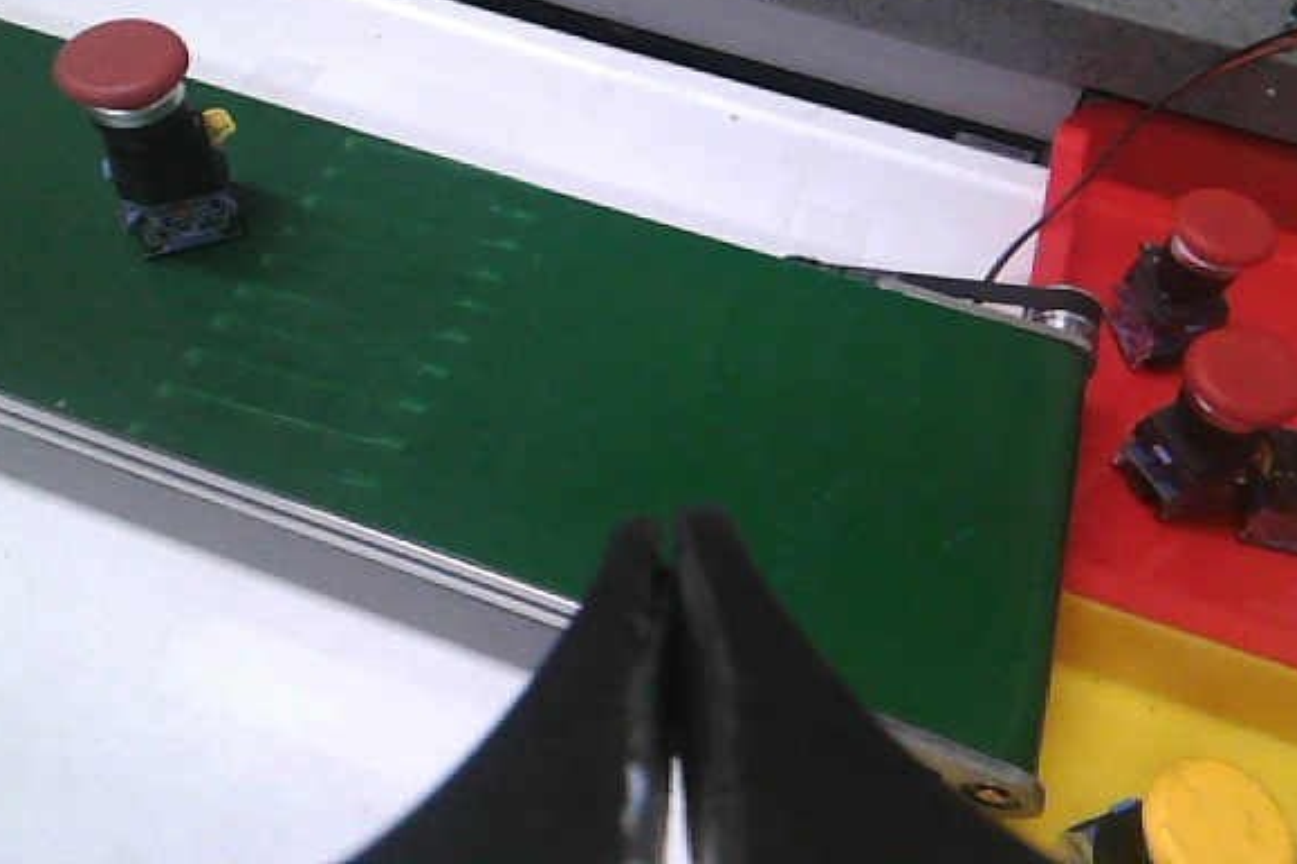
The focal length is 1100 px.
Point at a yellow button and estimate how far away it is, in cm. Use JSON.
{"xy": [1203, 813], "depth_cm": 28.3}
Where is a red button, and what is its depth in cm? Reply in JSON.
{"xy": [126, 61], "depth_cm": 33.3}
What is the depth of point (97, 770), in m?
0.34
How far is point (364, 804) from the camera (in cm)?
34.3
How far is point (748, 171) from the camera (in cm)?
52.2
